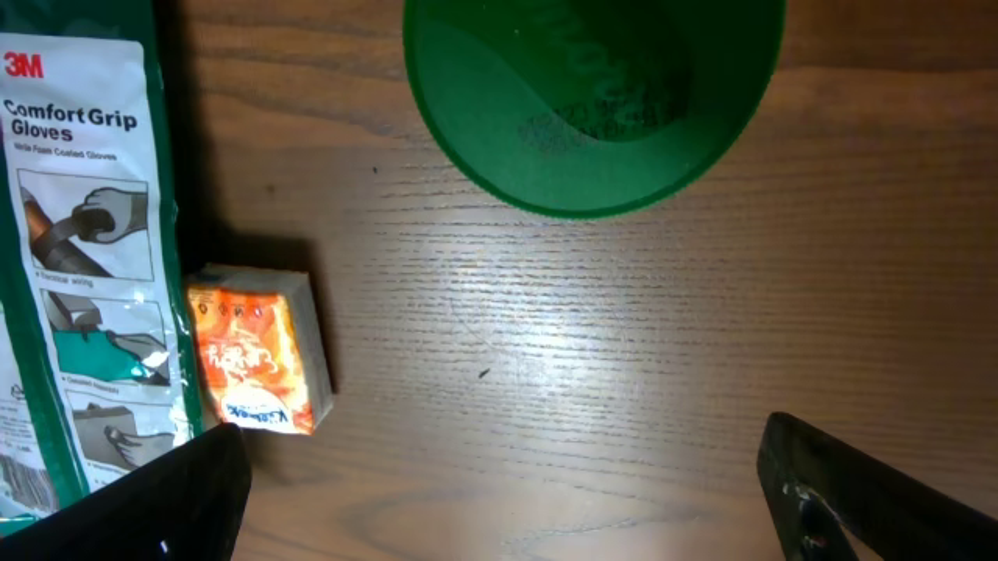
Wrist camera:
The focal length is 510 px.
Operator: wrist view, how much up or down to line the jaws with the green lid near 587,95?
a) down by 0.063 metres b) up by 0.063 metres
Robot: b)
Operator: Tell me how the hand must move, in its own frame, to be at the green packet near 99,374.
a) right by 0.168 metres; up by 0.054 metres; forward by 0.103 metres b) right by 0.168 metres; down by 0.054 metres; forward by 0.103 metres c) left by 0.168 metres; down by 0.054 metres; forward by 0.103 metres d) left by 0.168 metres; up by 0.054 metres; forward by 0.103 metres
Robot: c)
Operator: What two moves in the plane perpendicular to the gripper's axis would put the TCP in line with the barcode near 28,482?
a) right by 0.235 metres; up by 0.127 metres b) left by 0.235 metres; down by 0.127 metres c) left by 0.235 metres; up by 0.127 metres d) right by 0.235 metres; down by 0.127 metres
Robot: b)
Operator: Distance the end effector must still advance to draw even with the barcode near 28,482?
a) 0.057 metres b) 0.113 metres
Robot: b)
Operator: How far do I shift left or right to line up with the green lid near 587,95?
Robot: right by 0.017 metres
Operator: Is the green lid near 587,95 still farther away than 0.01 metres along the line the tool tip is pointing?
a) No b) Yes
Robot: b)
